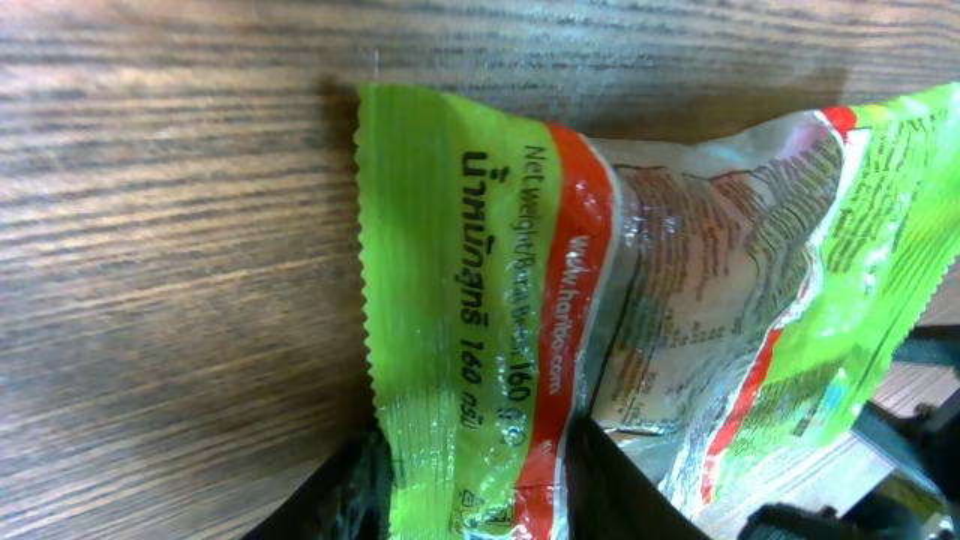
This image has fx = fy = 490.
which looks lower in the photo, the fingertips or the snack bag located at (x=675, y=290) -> the fingertips
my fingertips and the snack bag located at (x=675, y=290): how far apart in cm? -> 4.9 cm
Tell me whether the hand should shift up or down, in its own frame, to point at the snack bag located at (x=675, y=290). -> up
